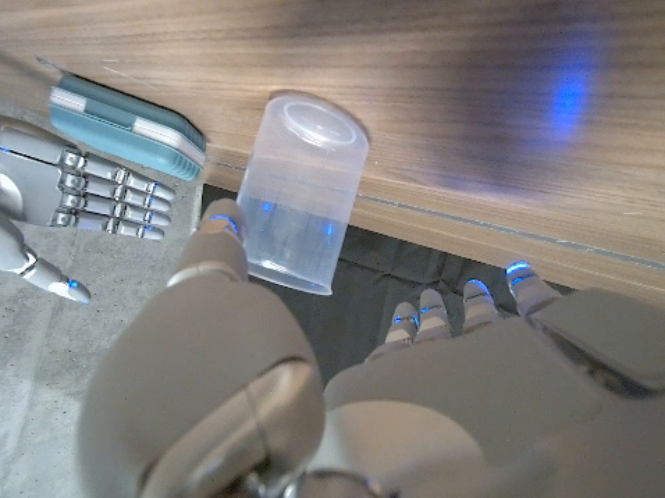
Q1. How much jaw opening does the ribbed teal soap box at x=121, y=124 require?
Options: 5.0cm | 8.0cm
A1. 5.0cm

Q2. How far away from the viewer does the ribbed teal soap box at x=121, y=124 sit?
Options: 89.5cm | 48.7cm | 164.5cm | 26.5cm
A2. 26.5cm

